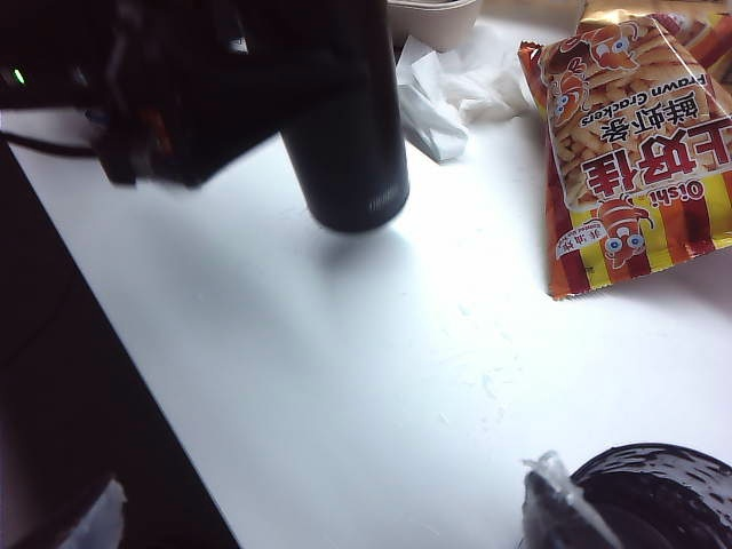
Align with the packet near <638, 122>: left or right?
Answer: Right!
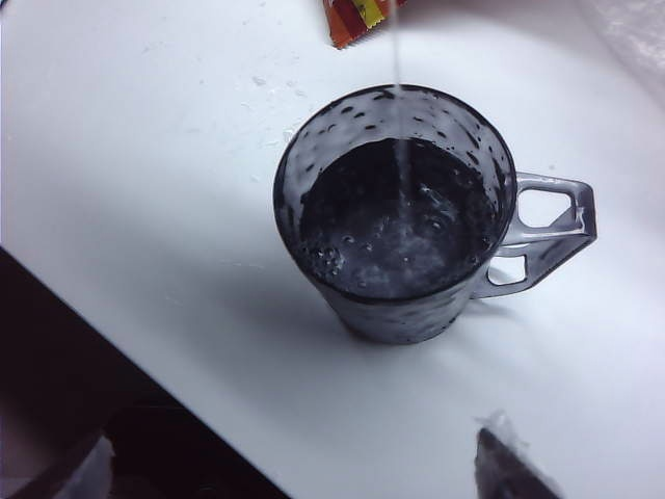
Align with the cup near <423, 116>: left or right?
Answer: Right!
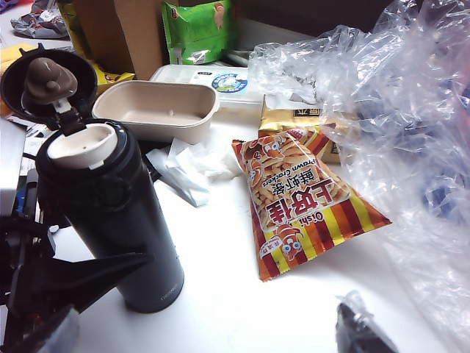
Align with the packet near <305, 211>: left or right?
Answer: Right!
